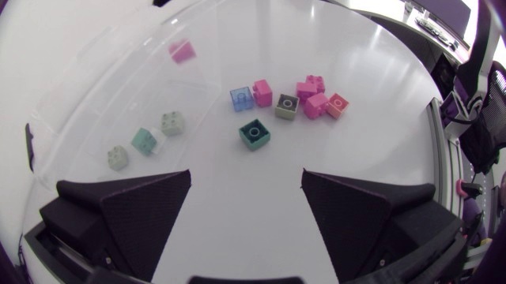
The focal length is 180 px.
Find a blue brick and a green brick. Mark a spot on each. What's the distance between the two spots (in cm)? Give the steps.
Blue brick: pixel (242, 98), depth ≈ 27.6 cm
Green brick: pixel (254, 133), depth ≈ 24.8 cm
Difference across the image ≈ 5.7 cm
Depth difference = 27.6 − 24.8 = 2.8 cm
Total distance = √(difference across the image² + depth difference²) = √(5.7² + 2.8²) = 6.4 cm
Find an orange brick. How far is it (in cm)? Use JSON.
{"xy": [337, 104], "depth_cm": 26.7}
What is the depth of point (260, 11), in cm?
52.8
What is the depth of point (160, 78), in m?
0.15
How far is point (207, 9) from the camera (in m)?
0.16
